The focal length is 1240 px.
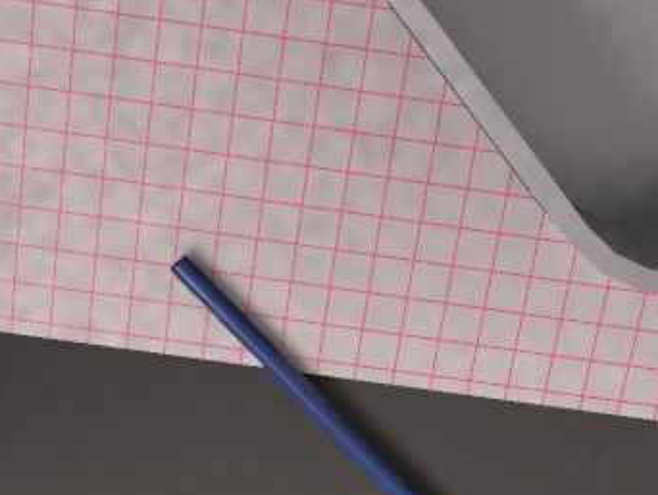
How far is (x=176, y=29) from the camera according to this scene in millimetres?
287

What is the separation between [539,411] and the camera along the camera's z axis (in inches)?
12.43

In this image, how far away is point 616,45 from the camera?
287 millimetres

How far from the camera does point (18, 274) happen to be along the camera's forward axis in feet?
0.99

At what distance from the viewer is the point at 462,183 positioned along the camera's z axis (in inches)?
11.72

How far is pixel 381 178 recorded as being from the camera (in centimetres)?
29.7
